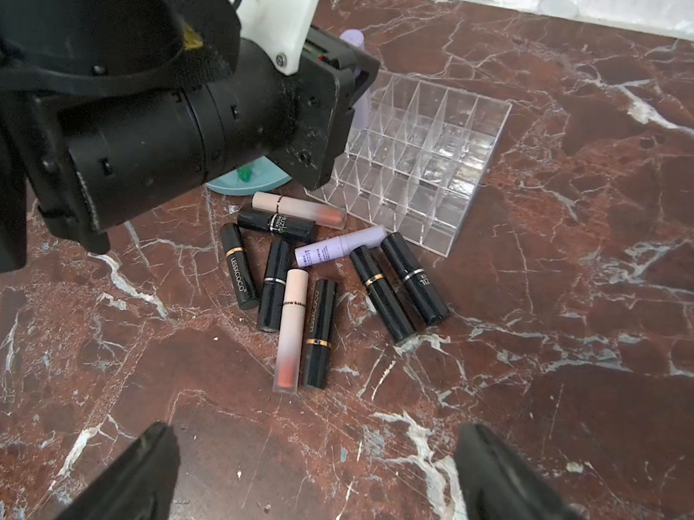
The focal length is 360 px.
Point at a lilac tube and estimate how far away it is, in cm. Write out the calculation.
Location: (332, 248)
Edges: (296, 258), (386, 234)
Size in pixels = sqrt((386 - 296)^2 + (258 - 234)^2) = 93 px
Physical size: about 8.1 cm
Depth = focal length * physical size / size in pixels = 360 * 8.1 / 93 = 31.4 cm
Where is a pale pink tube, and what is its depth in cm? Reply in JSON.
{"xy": [293, 312], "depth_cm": 29.2}
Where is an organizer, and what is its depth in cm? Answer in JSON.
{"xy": [409, 167], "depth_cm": 32.5}
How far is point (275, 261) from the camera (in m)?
0.313
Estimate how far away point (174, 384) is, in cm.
30.0
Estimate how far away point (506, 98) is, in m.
0.362
